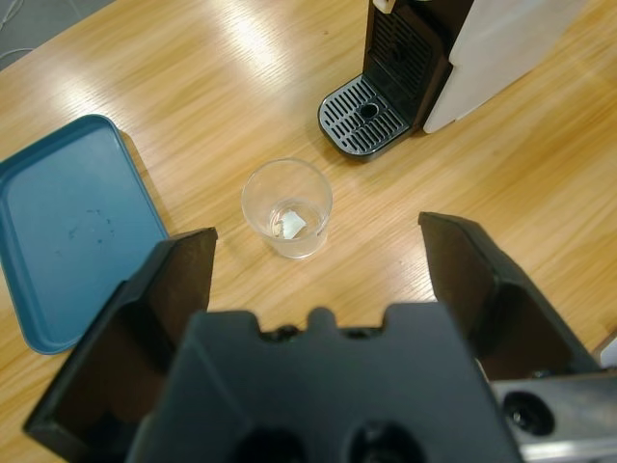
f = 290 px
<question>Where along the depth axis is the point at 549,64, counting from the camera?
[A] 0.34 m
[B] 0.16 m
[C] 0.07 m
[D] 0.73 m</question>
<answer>A</answer>
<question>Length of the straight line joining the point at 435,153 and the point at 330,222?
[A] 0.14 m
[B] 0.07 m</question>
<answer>A</answer>
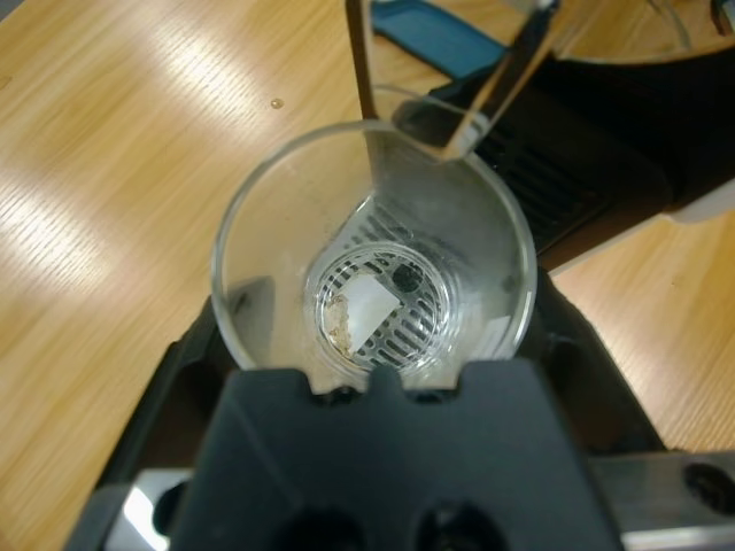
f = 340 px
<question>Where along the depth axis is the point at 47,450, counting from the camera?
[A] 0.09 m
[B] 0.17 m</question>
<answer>B</answer>
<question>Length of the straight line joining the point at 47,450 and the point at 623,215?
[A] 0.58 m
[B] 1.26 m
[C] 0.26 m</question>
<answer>C</answer>
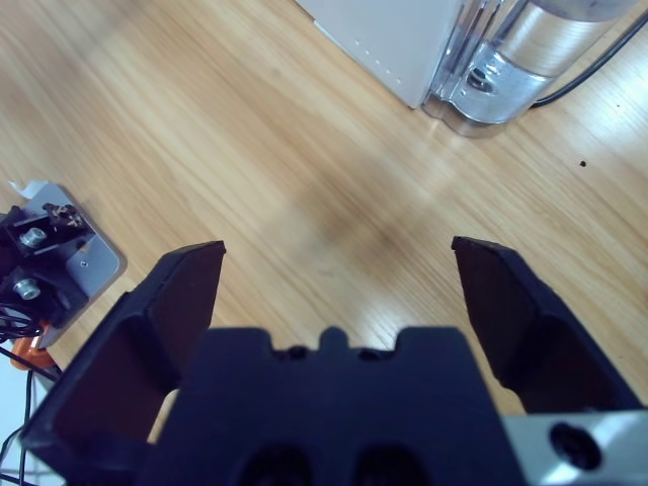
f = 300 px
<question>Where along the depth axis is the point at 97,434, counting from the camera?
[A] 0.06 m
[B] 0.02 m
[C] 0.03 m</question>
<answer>A</answer>
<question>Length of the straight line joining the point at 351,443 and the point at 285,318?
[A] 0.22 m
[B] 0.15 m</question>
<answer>A</answer>
